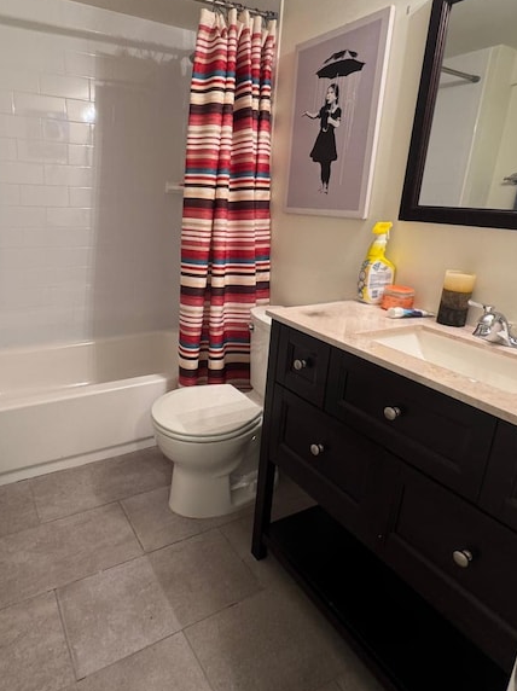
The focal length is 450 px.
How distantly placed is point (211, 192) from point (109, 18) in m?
1.22

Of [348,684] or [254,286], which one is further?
[254,286]

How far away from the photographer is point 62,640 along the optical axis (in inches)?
50.6

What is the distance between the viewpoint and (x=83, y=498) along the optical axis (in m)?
1.87

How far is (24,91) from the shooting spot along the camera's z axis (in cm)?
219

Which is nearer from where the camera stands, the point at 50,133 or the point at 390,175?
the point at 390,175

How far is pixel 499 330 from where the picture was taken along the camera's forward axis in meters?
1.35

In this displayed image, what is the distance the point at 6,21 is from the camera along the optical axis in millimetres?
2068

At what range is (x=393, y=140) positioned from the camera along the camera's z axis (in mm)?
1656

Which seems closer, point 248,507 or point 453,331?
point 453,331

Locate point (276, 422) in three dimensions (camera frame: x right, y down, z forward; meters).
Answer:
(0.05, 0.25, 1.48)

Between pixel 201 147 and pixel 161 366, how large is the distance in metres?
1.44

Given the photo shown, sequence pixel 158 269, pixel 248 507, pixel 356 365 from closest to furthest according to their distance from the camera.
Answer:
1. pixel 356 365
2. pixel 248 507
3. pixel 158 269

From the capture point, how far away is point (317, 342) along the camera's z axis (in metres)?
1.27

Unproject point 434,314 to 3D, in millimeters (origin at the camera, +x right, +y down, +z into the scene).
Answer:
(596, -107, 1594)

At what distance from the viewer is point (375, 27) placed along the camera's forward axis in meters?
1.63

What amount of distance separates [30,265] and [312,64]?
175 centimetres

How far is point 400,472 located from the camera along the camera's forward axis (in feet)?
3.61

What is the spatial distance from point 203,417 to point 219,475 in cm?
26

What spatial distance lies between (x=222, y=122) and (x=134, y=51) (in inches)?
36.7

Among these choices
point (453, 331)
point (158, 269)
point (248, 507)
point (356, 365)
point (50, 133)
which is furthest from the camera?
point (158, 269)

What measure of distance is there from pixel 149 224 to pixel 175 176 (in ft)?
1.10

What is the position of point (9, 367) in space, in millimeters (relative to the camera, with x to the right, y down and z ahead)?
(-1419, 126, 2413)
